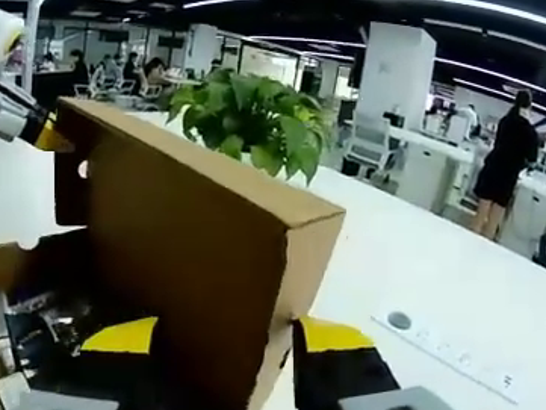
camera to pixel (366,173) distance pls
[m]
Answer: Approximately 3.5 m.
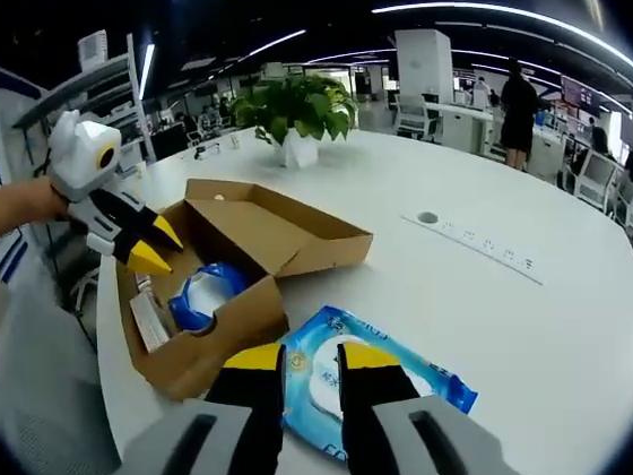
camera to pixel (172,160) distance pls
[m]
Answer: Approximately 1.3 m.
